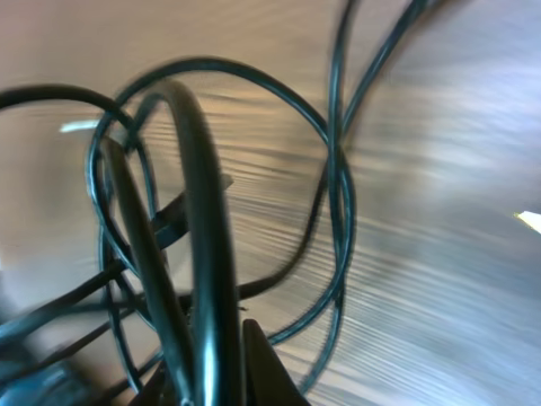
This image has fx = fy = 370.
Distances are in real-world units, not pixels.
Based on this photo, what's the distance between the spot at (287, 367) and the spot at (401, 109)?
It comes to 7.2 inches.
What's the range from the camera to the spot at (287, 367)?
Close to 10.1 inches.
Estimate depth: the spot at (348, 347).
About 8.8 inches.
